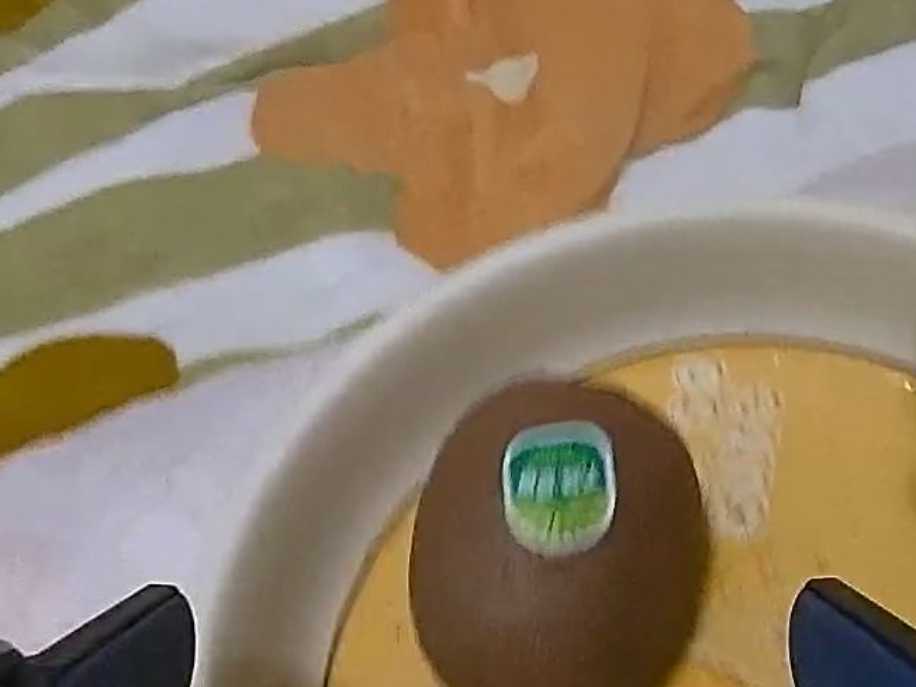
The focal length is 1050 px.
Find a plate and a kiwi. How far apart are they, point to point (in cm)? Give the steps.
Plate: pixel (650, 263), depth ≈ 21.6 cm
Kiwi: pixel (559, 566), depth ≈ 16.4 cm
Offset in the image plane ≈ 5.7 cm
Depth offset = 21.6 - 16.4 = 5.2 cm
Distance = √(offset in the image plane² + depth offset²) = √(5.7² + 5.2²) = 7.7 cm
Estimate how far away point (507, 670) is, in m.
0.166
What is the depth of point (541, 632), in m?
0.164
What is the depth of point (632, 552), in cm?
16.7
